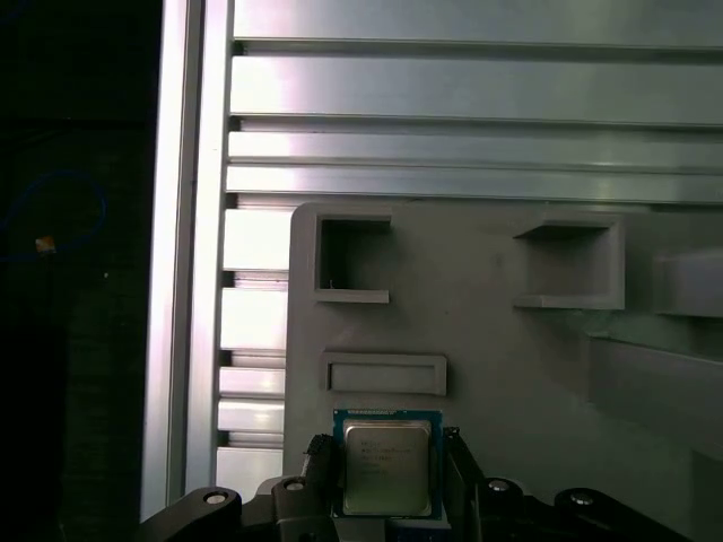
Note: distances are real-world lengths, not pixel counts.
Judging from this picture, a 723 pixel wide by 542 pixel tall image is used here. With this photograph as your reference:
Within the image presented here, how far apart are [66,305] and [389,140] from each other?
1160 mm

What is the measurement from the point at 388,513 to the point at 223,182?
6.72 inches

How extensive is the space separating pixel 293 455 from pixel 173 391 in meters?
0.069

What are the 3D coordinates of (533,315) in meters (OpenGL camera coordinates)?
(0.084, -0.018, -0.215)

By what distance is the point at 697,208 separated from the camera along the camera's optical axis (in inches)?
8.81

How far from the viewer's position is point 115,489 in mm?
1079

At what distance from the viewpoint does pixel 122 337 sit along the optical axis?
1.098 metres

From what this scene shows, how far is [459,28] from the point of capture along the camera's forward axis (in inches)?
8.95

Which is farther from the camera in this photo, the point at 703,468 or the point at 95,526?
the point at 95,526

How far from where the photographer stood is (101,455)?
108.3 centimetres

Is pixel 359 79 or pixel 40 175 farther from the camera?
pixel 40 175

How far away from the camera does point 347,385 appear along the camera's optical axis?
20.7 centimetres

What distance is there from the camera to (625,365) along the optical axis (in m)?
0.181

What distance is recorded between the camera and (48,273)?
1.112 metres

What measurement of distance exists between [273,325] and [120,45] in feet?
4.074

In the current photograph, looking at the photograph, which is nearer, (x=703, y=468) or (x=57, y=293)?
(x=703, y=468)

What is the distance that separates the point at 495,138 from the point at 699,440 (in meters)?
0.155

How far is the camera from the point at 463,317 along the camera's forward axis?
0.708 feet

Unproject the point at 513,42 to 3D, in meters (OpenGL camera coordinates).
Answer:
(0.079, 0.121, -0.226)

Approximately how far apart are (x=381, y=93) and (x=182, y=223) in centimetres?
12.2

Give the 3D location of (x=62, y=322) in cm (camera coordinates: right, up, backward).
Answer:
(-73.8, -10.8, -110.3)
